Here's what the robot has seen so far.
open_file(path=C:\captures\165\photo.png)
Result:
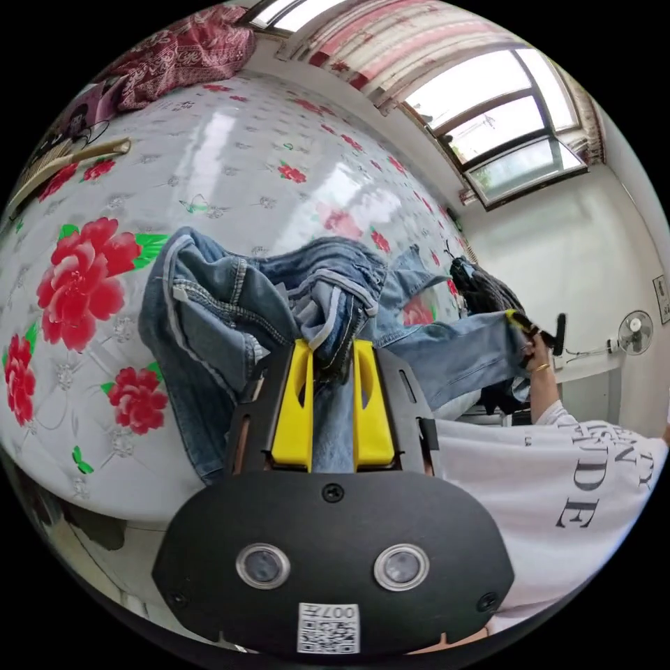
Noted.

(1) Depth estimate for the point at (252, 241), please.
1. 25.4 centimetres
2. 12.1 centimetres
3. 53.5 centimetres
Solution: 1.
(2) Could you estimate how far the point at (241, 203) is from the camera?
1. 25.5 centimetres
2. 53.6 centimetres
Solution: 1.
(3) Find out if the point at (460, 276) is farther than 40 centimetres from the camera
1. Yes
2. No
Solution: 1.
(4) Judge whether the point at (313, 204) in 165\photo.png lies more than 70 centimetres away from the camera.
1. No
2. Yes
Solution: 1.
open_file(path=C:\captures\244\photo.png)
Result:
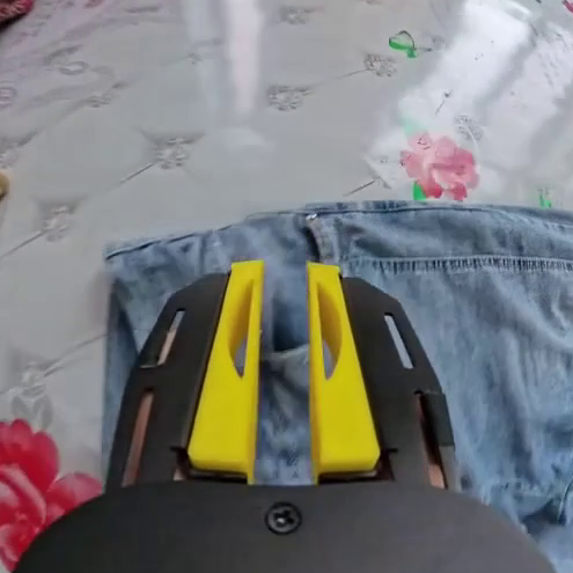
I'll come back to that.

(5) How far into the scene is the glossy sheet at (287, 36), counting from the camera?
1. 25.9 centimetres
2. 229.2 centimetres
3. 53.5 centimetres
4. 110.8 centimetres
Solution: 1.
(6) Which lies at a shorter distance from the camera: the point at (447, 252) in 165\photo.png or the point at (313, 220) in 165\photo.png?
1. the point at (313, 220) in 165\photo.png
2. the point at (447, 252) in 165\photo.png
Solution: 1.
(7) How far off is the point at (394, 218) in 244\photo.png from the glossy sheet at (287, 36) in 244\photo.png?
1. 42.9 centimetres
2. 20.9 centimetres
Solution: 2.
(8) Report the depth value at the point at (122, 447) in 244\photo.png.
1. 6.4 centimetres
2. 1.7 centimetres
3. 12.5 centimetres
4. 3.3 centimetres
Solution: 1.
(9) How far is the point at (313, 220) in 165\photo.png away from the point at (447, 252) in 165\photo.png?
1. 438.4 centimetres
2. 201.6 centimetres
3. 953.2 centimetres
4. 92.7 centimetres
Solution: 4.
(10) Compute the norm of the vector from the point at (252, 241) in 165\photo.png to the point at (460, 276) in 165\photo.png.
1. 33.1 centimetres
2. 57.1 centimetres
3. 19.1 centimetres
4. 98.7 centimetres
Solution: 4.
